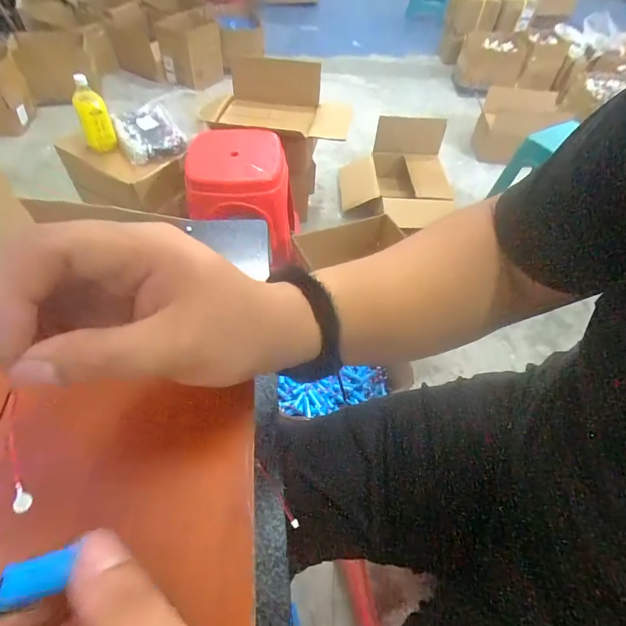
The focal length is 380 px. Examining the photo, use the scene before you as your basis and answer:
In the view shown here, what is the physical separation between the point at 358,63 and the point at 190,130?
1471 mm

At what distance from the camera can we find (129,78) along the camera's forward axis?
6.351ft

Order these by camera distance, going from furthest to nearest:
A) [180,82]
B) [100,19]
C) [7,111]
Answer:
[180,82]
[100,19]
[7,111]

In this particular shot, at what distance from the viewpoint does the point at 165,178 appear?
1105 millimetres

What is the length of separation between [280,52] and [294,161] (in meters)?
1.517

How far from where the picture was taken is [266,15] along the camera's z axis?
2.006 m

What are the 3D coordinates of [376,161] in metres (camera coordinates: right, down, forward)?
(0.288, -0.687, 1.717)

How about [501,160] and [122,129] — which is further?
[501,160]

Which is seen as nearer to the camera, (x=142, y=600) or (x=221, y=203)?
(x=142, y=600)

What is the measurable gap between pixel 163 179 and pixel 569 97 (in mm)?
2104

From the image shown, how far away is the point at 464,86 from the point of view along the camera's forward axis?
7.159 ft

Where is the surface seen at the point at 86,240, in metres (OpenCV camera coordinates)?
(-0.079, -0.025, 0.133)

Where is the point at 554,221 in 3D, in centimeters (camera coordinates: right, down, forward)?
(19.2, -7.3, 30.2)

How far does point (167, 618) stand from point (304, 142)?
124.6cm

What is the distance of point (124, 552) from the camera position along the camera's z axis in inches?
5.40

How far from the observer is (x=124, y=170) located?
1.070 m

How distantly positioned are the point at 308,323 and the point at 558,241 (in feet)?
0.786

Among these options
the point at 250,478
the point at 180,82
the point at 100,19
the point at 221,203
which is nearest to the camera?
the point at 250,478

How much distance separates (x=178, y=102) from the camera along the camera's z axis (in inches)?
48.22

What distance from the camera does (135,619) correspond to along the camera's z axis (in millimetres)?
121

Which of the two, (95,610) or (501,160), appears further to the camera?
(501,160)

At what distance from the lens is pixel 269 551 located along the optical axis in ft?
0.905

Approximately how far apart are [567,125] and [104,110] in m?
1.413
